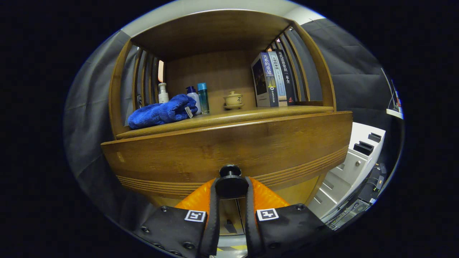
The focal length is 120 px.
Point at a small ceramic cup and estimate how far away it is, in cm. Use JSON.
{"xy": [233, 99], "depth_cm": 46.7}
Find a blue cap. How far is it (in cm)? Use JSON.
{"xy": [201, 85], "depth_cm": 43.8}
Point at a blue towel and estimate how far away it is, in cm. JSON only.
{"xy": [156, 114], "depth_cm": 23.4}
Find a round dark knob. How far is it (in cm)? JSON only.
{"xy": [231, 185], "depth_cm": 11.7}
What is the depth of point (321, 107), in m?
0.22
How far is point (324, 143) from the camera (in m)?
0.17
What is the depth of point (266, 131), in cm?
15.7
